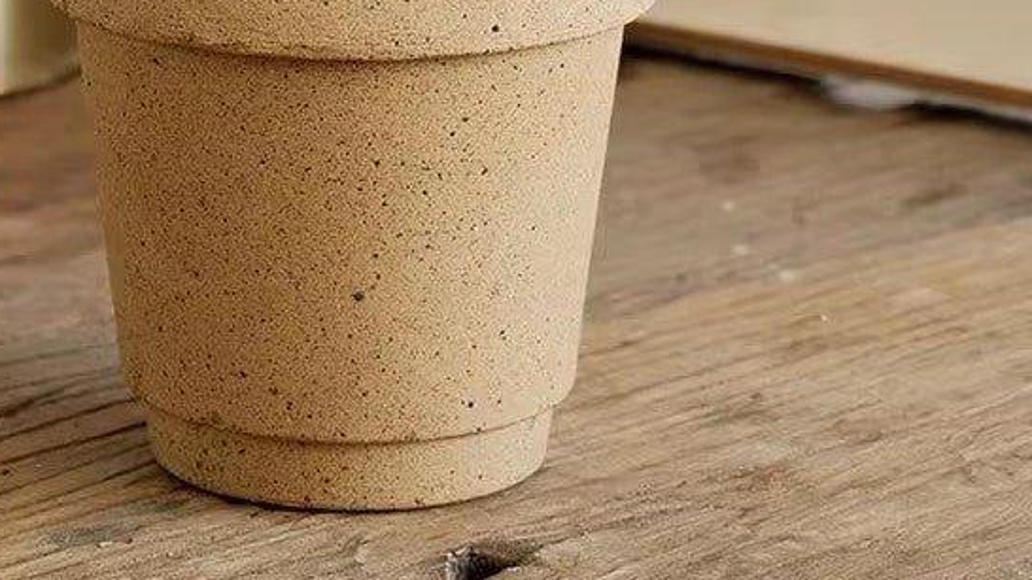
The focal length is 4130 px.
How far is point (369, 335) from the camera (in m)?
0.607
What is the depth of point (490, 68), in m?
0.596
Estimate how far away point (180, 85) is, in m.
0.601
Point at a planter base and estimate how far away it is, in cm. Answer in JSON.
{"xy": [350, 465], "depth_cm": 61.8}
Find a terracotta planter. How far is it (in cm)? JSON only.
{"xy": [346, 123], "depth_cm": 59.5}
